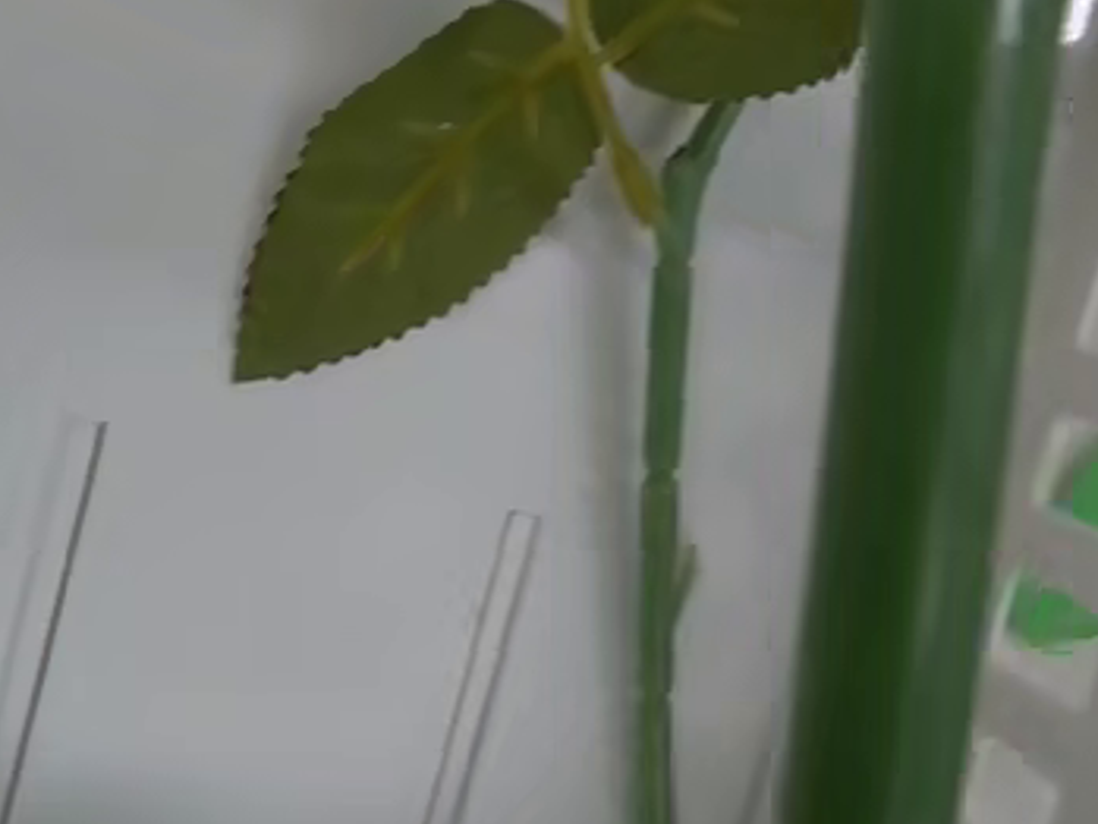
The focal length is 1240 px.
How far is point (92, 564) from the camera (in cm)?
15.8
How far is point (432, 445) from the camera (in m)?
0.168
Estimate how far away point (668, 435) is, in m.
0.174
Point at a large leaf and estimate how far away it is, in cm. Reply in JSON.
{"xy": [423, 183], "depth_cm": 15.8}
